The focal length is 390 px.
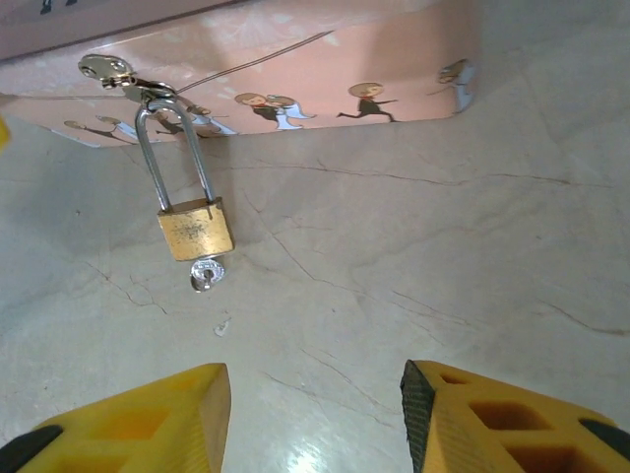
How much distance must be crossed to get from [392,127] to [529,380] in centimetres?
11.3

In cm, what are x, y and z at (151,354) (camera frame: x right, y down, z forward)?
(-8.6, 6.3, 20.8)

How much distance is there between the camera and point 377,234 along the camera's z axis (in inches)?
6.55

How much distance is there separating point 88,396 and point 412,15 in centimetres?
24.9

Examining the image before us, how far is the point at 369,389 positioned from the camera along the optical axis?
0.519ft

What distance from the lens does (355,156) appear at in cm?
17.6

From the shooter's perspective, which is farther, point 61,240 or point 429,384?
point 61,240

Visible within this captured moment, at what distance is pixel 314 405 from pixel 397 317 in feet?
0.17

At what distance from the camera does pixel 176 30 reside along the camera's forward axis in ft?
0.38

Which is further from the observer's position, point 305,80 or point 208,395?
point 305,80

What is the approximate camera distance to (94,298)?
23.3 centimetres

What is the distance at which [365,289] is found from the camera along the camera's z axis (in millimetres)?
165

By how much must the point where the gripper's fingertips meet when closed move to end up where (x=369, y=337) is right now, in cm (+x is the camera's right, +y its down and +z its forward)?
(2.3, 0.6, 6.8)

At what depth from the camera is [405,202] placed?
0.536 feet

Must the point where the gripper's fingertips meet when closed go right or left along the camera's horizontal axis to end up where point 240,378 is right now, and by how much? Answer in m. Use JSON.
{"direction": "left", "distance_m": 0.035}

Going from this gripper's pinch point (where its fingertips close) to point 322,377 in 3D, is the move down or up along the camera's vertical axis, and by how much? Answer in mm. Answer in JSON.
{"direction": "down", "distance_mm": 25}

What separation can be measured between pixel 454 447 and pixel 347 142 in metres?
0.14

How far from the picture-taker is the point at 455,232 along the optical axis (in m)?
0.15

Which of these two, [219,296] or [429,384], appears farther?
[219,296]

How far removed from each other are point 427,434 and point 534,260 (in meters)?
0.09

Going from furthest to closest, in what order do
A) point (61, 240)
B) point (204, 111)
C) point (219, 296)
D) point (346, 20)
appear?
point (61, 240)
point (219, 296)
point (204, 111)
point (346, 20)

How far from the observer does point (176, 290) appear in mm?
207

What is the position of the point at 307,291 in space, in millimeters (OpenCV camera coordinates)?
(-1, 24, 176)

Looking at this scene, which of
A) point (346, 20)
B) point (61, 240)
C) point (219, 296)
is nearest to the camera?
point (346, 20)

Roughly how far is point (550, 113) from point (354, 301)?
0.346 ft

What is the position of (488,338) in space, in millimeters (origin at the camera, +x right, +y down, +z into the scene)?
(66, 37, 143)

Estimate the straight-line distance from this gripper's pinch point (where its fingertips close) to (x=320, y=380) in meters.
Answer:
0.08
